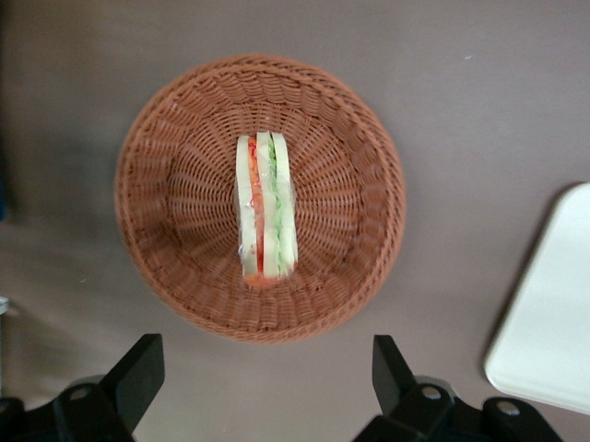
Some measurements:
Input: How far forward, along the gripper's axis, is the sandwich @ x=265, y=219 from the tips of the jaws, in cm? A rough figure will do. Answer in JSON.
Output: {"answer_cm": 15}
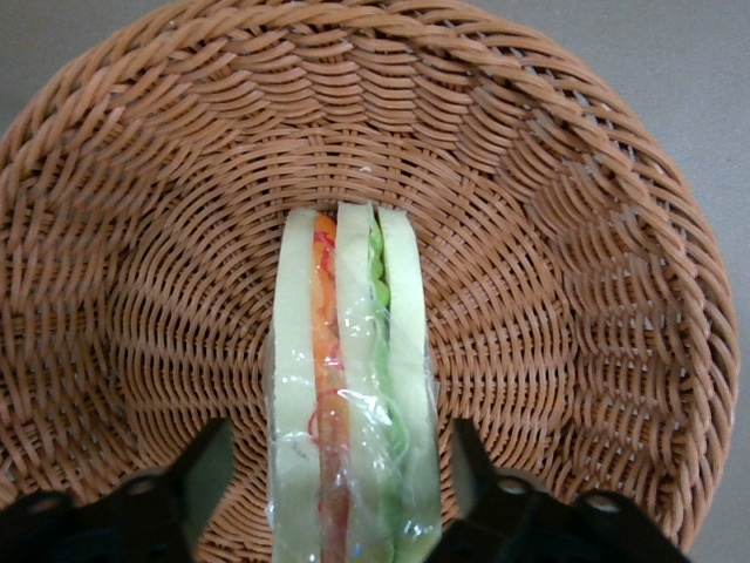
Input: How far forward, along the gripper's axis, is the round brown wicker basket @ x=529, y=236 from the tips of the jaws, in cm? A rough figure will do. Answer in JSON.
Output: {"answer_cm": 4}
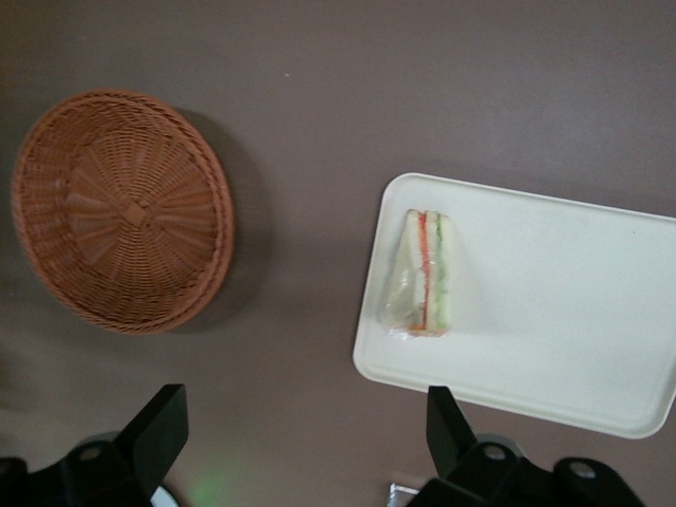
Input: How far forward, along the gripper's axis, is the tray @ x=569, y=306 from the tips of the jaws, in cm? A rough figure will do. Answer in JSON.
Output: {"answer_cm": 31}
